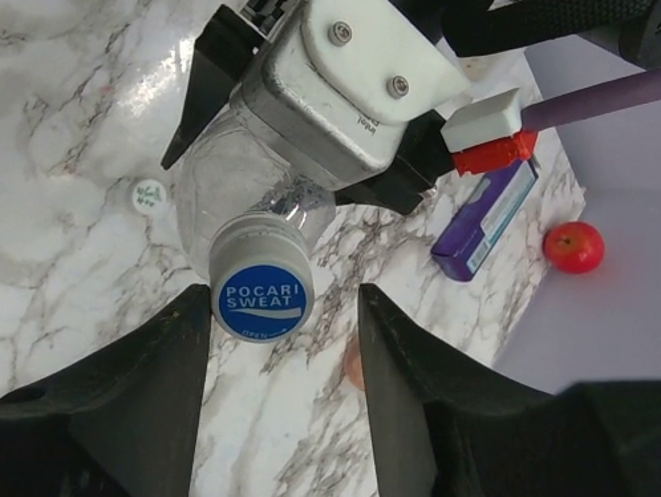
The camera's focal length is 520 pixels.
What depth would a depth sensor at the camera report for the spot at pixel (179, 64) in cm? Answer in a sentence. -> That's 42.1 centimetres.
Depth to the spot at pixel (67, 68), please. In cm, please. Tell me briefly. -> 36.9 centimetres from the camera.
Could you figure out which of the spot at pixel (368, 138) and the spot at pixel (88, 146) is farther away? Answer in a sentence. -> That's the spot at pixel (88, 146).
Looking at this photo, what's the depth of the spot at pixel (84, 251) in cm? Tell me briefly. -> Depth: 39.5 centimetres.
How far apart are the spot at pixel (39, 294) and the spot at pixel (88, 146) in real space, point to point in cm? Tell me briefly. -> Roughly 11.7 centimetres.
